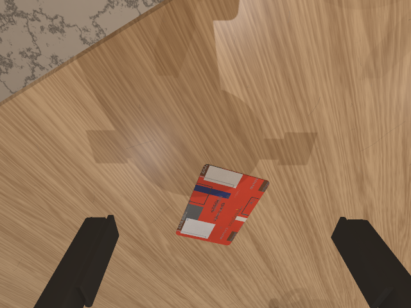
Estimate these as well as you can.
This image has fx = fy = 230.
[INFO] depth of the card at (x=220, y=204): 18.9 cm
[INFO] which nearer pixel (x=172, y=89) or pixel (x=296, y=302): Pixel (x=172, y=89)
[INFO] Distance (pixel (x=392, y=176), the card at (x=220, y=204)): 13.4 cm
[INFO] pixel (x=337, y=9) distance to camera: 11.4 cm
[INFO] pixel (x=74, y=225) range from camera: 20.5 cm
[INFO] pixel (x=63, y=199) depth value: 18.7 cm
